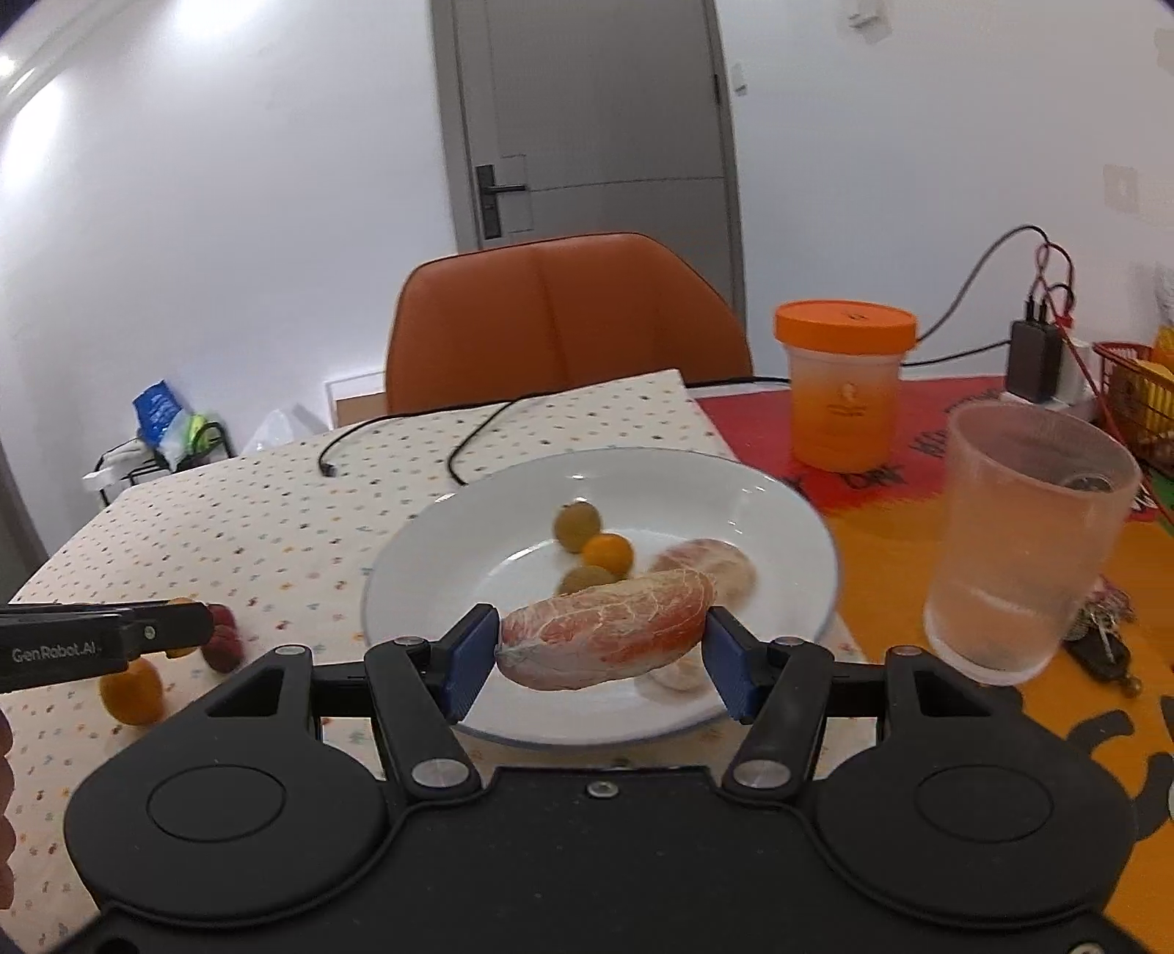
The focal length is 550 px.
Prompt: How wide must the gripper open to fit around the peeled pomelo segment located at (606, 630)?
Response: 2.3 cm

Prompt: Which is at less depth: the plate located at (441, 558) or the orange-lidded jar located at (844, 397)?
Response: the plate

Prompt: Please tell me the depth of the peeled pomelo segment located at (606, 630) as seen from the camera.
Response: 12.2 cm

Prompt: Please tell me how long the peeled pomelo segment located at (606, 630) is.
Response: 5.2 cm

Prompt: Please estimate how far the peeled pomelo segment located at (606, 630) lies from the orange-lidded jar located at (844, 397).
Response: 27.7 cm

